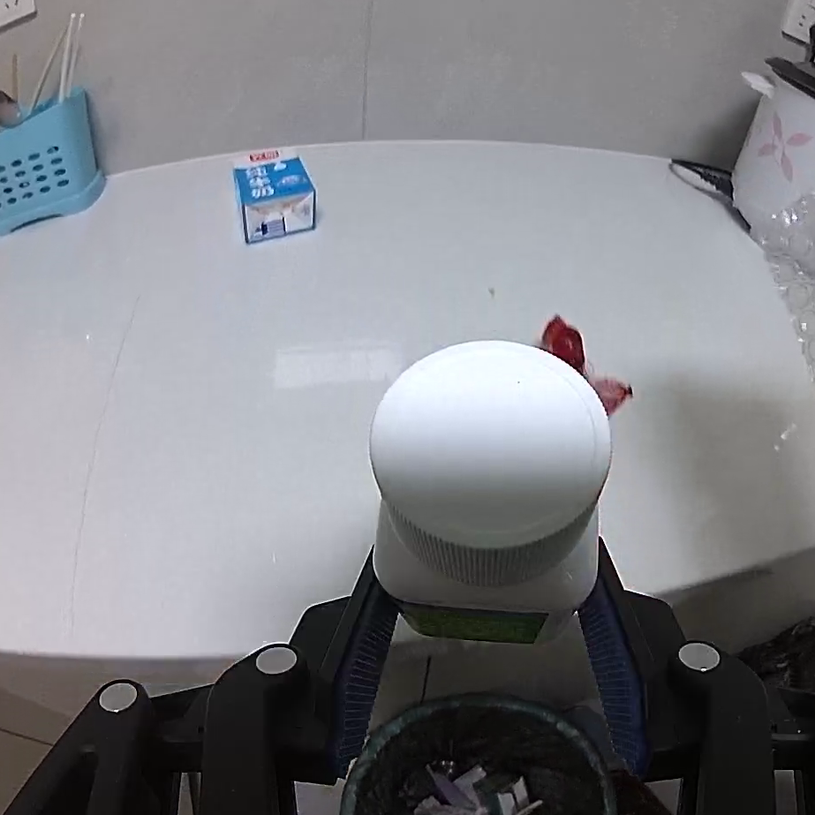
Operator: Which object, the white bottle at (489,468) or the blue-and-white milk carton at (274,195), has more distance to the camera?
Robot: The blue-and-white milk carton.
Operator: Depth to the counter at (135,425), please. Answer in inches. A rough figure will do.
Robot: 12 in.
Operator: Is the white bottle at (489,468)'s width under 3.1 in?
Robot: Yes.
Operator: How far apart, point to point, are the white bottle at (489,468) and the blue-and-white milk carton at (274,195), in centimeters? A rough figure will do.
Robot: 42 cm.
